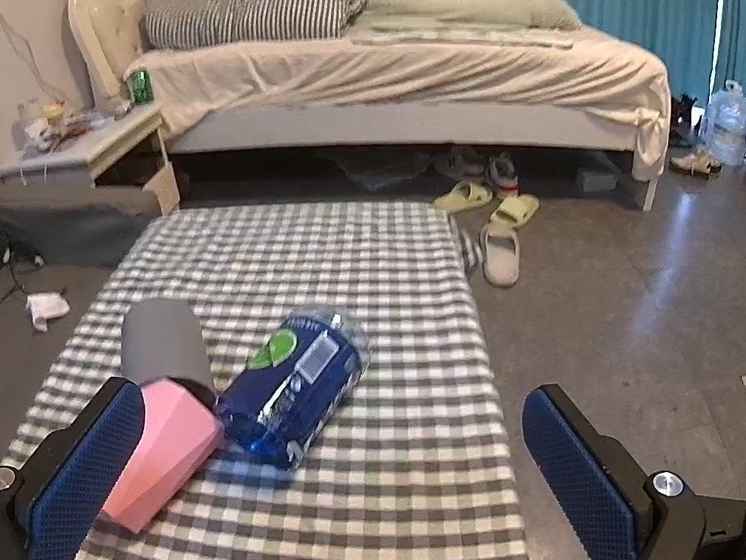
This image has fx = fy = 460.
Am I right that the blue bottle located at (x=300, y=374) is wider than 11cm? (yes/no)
No
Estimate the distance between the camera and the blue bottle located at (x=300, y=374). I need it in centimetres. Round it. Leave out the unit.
28
